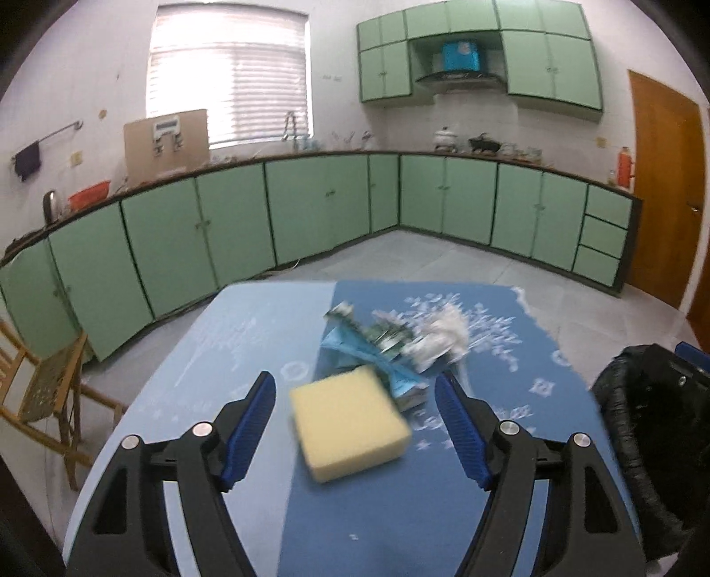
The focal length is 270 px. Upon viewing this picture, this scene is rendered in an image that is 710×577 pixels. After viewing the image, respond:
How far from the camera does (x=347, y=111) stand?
2.23m

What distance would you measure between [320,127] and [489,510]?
265.9cm

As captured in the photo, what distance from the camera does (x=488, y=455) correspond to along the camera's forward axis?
6.2 centimetres

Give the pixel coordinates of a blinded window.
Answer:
[229, 73]

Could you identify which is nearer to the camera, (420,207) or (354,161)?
(354,161)

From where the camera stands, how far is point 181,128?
3.604 feet

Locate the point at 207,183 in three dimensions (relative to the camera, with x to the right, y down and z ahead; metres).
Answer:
(-0.793, -0.632, 1.205)

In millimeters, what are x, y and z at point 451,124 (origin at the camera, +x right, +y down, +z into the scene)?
(964, -1766, 2166)

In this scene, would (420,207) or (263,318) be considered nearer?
(263,318)

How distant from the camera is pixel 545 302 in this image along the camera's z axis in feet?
4.34

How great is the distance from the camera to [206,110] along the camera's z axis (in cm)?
116.1

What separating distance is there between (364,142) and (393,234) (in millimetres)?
1079

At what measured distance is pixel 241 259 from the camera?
153.5 cm

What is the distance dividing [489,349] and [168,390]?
40.9 centimetres

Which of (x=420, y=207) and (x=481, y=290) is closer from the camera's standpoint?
(x=481, y=290)

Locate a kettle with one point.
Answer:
(50, 207)

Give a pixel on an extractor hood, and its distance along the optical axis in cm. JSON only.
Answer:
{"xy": [459, 79], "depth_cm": 155.3}

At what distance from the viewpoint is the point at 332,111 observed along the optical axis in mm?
2116

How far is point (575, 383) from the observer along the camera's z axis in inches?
9.32

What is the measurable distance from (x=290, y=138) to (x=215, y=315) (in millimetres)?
2065
